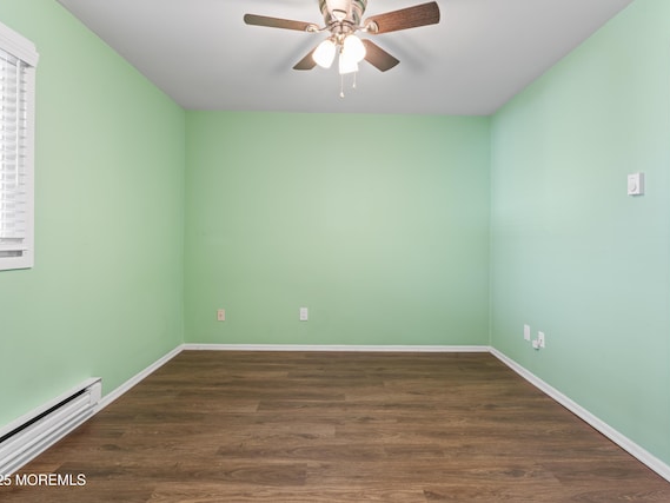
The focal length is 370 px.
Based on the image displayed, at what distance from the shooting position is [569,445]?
195cm

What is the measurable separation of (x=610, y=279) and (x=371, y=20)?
6.26ft

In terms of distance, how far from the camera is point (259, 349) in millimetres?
3681

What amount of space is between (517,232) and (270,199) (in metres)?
2.32

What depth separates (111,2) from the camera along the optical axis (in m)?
2.02

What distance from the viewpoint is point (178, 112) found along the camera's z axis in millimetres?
3532

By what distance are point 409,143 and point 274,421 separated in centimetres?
278

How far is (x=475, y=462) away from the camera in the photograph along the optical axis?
5.93 ft

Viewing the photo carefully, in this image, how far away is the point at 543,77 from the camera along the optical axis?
273 cm

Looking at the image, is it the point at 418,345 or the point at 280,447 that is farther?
the point at 418,345

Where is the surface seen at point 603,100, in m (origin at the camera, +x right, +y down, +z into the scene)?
(1.56, -0.88, 2.09)

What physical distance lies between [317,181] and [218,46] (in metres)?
1.52

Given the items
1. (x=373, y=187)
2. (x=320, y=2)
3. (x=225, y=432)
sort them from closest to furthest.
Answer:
(x=320, y=2) → (x=225, y=432) → (x=373, y=187)

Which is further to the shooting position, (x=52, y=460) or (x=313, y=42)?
(x=313, y=42)

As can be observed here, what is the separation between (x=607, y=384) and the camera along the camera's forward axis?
81.6 inches

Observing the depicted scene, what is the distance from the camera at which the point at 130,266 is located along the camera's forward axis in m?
2.79

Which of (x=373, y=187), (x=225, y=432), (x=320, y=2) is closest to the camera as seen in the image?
(x=320, y=2)

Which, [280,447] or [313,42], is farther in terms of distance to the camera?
[313,42]

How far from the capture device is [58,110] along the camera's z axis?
6.74 ft

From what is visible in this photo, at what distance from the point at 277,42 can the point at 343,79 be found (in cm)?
65

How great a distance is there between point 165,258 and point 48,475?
1.89 m

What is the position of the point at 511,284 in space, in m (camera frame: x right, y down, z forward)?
(1.59, 0.30, 3.26)

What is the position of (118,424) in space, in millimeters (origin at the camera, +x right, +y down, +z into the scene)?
(-1273, 1019, 2197)
